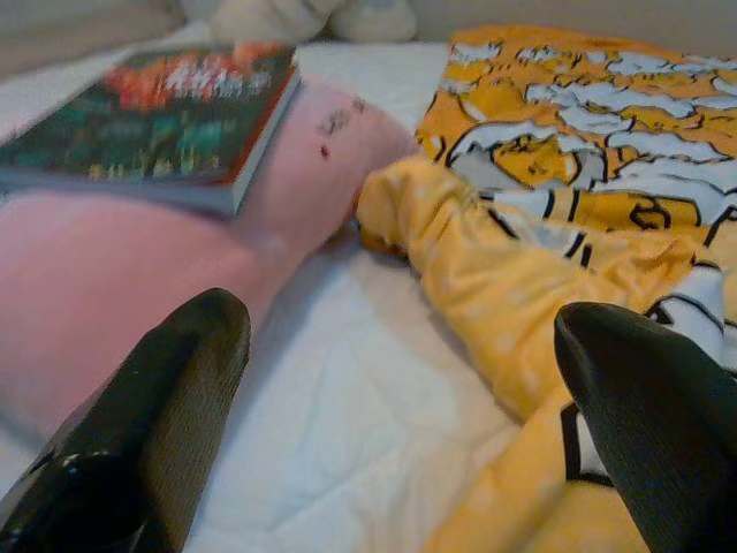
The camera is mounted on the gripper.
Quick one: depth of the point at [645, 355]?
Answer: around 0.07 m
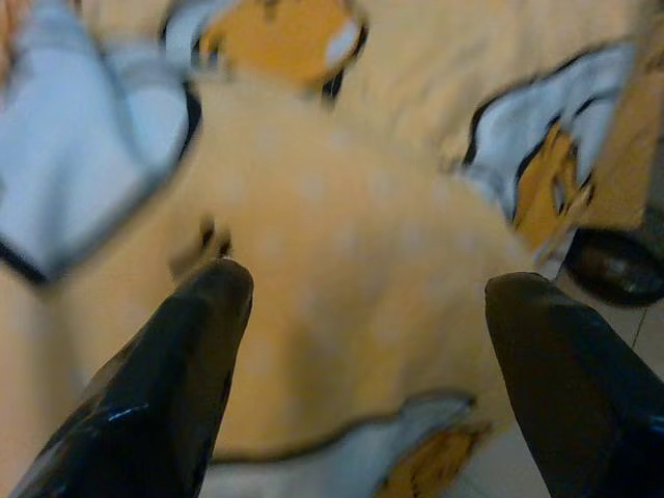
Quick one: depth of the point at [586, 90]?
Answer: around 0.34 m
